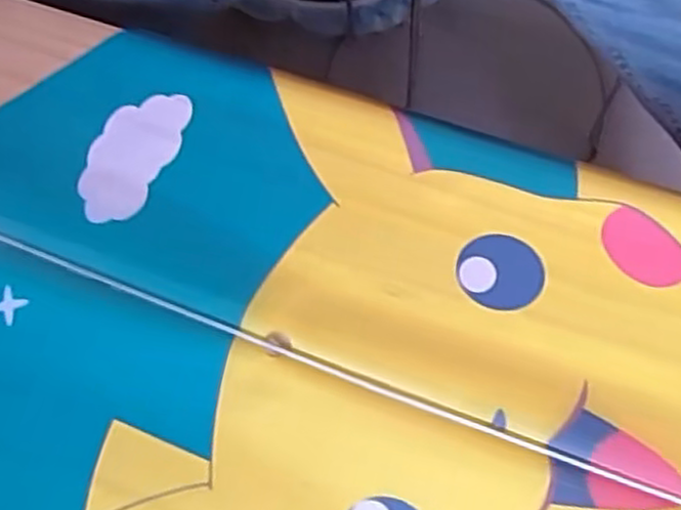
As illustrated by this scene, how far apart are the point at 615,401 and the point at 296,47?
73.2 cm

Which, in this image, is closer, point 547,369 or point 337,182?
point 547,369

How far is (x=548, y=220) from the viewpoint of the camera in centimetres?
33.4

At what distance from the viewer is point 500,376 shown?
31.6cm

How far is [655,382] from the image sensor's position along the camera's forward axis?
1.022 ft

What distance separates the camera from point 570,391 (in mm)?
312

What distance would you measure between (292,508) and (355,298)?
8.8cm

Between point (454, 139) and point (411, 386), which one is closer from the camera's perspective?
point (411, 386)

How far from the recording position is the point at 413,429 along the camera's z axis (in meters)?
0.315

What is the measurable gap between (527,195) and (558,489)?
12.4 cm

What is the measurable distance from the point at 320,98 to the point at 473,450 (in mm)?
173

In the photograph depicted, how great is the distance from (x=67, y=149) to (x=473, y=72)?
0.627 metres

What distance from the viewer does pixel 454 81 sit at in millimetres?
894

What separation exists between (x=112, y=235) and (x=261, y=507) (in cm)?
13.7

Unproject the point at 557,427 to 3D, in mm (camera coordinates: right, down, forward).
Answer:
(88, 69, 307)

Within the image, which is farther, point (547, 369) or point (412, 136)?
point (412, 136)

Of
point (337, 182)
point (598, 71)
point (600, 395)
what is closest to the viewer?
point (600, 395)

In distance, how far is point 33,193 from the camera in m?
0.364

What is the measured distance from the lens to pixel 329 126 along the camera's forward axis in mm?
356

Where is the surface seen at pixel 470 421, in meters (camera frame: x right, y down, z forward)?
(0.053, 0.067, 0.313)

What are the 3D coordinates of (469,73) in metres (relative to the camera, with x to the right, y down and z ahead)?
(0.156, -0.219, 0.898)

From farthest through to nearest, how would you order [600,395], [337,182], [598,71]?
[598,71]
[337,182]
[600,395]

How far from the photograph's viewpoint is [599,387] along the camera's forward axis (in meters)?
0.312
